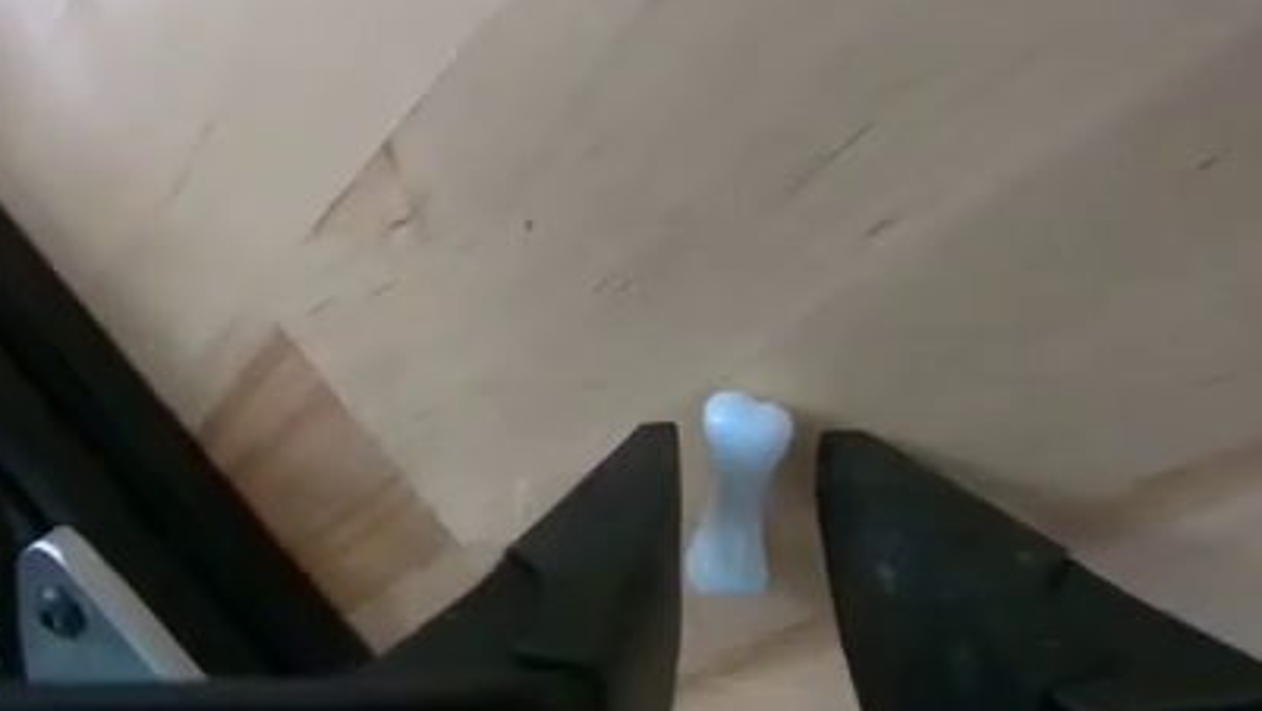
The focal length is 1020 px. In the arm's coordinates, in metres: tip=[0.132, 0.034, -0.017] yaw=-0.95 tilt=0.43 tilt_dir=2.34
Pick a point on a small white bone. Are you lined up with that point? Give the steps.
Small white bone: pixel (731, 495)
Going straight down, the gripper lands at: (761, 470)
Error right in the picture ≈ -0.003 m
Error up in the picture ≈ -0.005 m
Picture right, in the arm's axes = (cos(yaw), sin(yaw)) = (cos(-0.95), sin(-0.95)) = (0.582, -0.813)
Picture up, in the arm's axes = (-sin(yaw), cos(yaw)) = (0.813, 0.582)
Move = error right × picture right + error up × picture up = -0.003 × (0.582, -0.813) + (-0.005) × (0.813, 0.582) = (-0.006, 0.000) m
Goal = tip + move = (0.132, 0.034) + (-0.006, 0.000) = (0.126, 0.034) m
Distance to move = √((-0.006)² + 0.000²) = 0.006 m
Lined up (within 0.02 m)? 0.006 < 0.02, so yes
